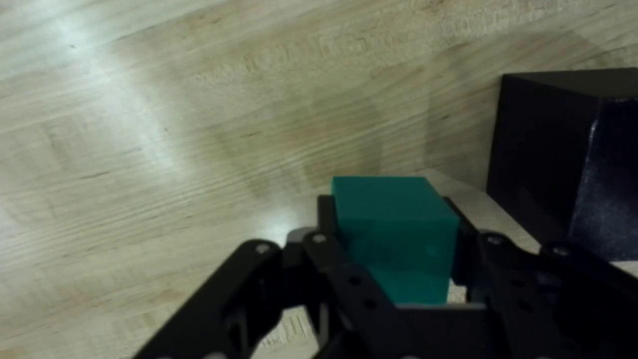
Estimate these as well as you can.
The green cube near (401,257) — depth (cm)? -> 13.8 cm
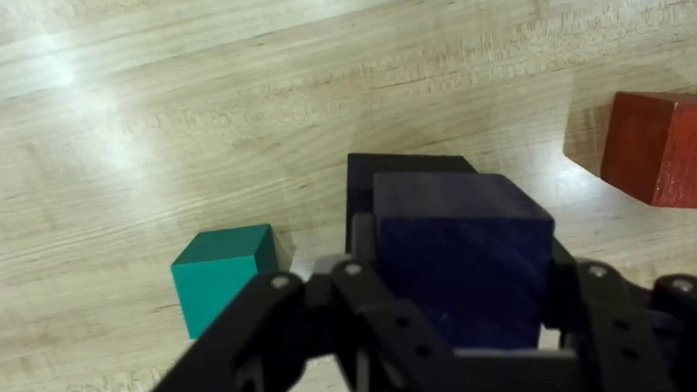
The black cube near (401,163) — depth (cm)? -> 24.8 cm
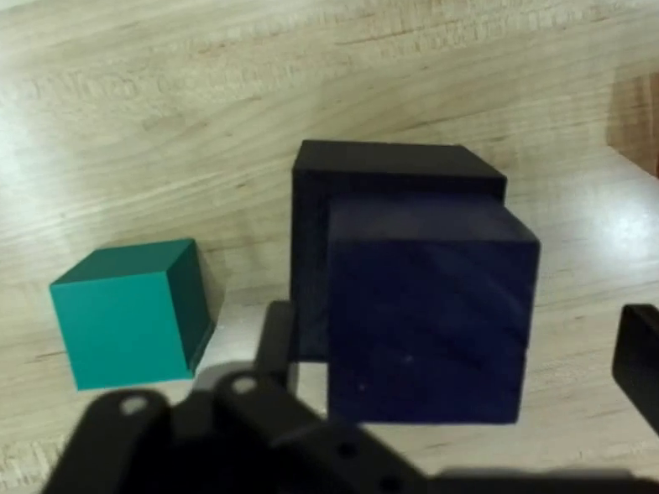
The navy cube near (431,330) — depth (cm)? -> 14.8 cm
